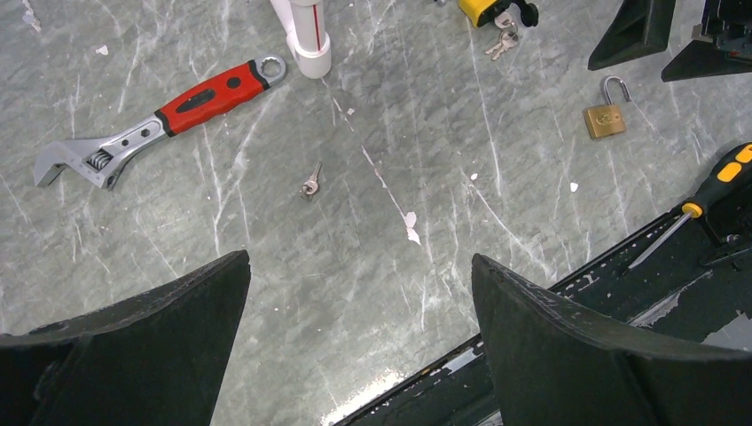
the padlock at (604, 120) depth estimate (inches):
15.7
required lateral move for the padlock at (604, 120):
right
lateral correction for the key at (309, 190):
left
